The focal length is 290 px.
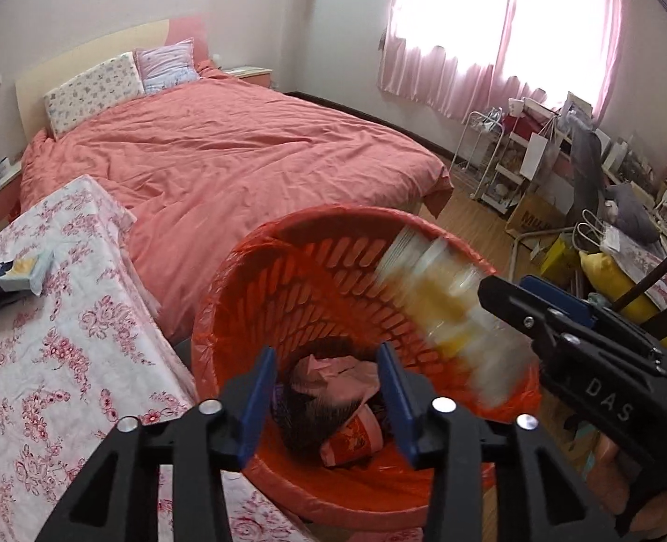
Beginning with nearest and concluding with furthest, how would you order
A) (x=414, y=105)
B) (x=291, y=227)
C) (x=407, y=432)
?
1. (x=407, y=432)
2. (x=291, y=227)
3. (x=414, y=105)

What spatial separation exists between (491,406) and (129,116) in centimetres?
180.9

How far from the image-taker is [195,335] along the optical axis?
17.8 centimetres

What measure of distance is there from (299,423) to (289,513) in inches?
9.27

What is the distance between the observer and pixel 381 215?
0.934 ft

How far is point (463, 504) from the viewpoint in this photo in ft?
0.125

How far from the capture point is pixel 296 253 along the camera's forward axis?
0.276 meters

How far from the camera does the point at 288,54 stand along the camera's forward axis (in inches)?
91.51

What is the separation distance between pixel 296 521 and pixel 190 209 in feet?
2.219

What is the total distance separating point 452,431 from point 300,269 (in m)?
0.249

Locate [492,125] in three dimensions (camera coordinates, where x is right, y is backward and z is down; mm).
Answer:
(986, -1427, -906)

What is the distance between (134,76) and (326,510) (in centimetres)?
219.9

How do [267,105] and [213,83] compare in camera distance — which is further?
[213,83]

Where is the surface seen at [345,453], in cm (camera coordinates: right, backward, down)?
(1.7, -32.8, 24.2)

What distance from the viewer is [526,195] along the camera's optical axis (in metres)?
1.405

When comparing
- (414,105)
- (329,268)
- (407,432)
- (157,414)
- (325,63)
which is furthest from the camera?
(325,63)

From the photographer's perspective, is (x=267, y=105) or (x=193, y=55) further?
(x=193, y=55)

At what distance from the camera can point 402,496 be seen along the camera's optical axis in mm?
145

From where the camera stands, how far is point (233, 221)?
0.600 metres

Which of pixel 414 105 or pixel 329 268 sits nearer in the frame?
pixel 329 268

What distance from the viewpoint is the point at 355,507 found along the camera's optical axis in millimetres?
124

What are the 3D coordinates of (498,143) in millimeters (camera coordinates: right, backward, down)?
(1023, -1458, -796)

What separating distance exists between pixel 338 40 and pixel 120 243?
8.993ft
